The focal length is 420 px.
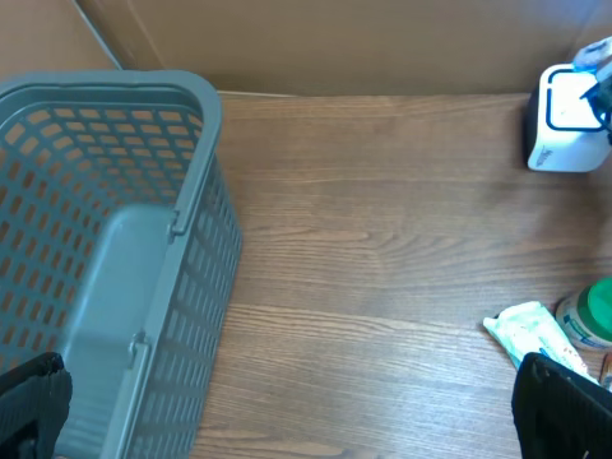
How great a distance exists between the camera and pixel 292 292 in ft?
1.93

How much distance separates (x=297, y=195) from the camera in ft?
2.14

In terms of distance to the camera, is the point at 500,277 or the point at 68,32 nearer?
the point at 500,277

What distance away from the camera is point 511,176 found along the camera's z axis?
2.032ft

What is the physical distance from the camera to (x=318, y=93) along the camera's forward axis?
0.76 meters

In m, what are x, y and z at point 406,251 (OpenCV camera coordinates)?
(0.138, 0.031, 0.592)

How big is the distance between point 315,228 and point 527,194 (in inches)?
11.81

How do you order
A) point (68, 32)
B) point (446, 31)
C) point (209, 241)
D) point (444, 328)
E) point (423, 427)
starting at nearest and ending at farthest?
1. point (209, 241)
2. point (423, 427)
3. point (444, 328)
4. point (446, 31)
5. point (68, 32)

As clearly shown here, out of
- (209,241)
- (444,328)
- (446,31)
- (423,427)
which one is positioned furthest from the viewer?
(446,31)

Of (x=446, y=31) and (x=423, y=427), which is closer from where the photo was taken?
(x=423, y=427)

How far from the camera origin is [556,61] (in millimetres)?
623

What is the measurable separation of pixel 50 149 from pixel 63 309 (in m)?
0.23

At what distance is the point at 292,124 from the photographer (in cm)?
71.2

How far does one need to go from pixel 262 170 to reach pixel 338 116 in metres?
0.16

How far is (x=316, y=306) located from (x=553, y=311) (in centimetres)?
29.5

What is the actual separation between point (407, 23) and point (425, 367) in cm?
47.5

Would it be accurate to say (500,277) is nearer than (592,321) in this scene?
No

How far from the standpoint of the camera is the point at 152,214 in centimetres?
65.4

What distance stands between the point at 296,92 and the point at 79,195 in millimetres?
419

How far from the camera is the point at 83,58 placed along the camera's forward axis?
2.316ft

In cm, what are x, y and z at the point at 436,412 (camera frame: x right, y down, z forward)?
(15.4, 21.8, 50.4)

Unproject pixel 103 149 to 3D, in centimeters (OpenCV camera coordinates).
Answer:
(-26.6, -10.5, 52.3)

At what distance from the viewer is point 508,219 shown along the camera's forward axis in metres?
0.59
